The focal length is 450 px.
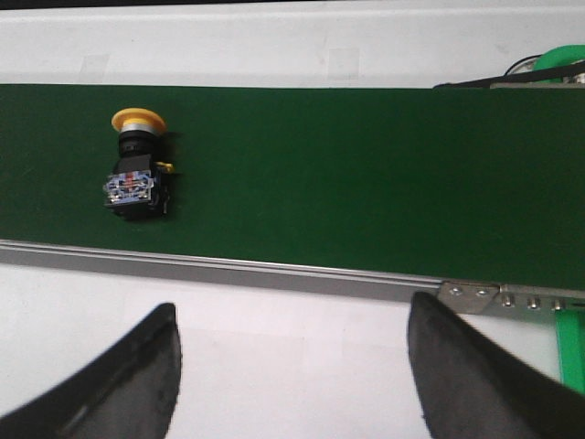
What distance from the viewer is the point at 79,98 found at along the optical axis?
0.398 metres

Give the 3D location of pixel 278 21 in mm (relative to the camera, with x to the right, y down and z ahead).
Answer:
(-13, -208, 503)

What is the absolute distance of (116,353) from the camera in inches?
3.43

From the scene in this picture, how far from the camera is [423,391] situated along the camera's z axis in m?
0.104

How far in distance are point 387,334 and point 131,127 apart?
0.826ft

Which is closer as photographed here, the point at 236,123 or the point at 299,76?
the point at 236,123

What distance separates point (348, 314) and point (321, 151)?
0.130 m

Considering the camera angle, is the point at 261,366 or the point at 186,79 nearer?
the point at 261,366

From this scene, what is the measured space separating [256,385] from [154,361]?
271 mm

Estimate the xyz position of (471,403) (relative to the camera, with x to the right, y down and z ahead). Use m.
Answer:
(0.032, 0.034, 0.080)

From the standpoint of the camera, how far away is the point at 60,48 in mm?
530

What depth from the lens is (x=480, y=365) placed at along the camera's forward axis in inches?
3.10

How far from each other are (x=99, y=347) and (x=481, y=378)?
0.365 meters

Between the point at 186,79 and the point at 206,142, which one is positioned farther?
the point at 186,79

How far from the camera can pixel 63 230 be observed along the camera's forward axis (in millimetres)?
344

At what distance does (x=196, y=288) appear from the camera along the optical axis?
38.5 centimetres

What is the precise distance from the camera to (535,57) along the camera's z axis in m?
0.423

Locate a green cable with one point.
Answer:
[559, 60]
